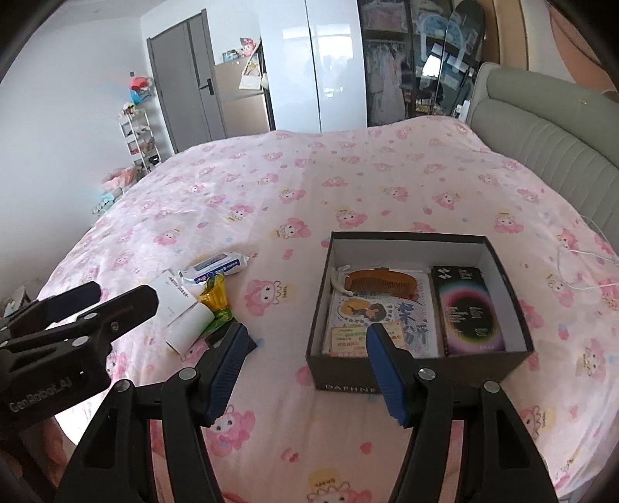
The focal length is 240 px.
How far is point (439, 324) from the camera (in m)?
0.319
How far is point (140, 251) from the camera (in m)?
0.574
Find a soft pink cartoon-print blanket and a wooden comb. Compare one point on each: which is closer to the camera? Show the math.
Soft pink cartoon-print blanket: at (269, 198), depth ≈ 69.6 cm
Wooden comb: at (375, 281), depth ≈ 39.5 cm
Comparison: 39.5 < 69.6
Answer: wooden comb
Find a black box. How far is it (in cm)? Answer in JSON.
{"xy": [359, 250], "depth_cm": 42.8}
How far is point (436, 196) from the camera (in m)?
0.598
